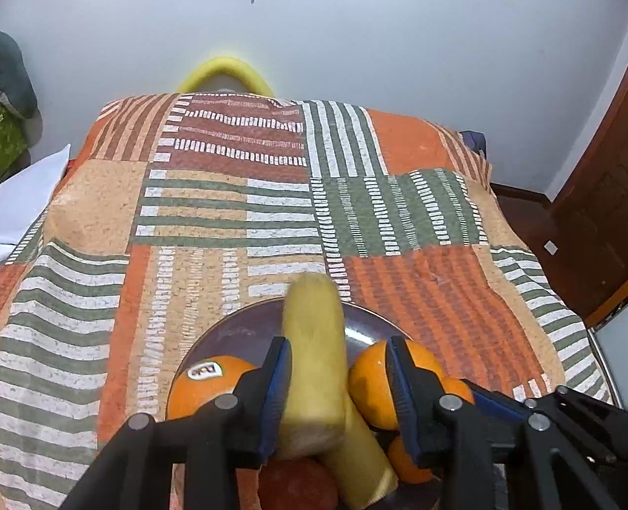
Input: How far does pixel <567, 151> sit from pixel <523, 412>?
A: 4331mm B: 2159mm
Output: B
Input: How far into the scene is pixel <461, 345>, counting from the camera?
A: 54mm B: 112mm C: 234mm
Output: C
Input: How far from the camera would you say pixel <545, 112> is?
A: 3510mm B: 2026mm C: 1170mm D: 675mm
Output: C
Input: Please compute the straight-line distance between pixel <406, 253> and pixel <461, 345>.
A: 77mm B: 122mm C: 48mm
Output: B
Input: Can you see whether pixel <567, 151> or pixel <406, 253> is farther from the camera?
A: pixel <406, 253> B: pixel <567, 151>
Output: B
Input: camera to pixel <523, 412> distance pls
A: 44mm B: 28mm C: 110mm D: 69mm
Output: C
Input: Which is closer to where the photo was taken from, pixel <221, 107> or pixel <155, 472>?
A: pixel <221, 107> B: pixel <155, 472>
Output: B
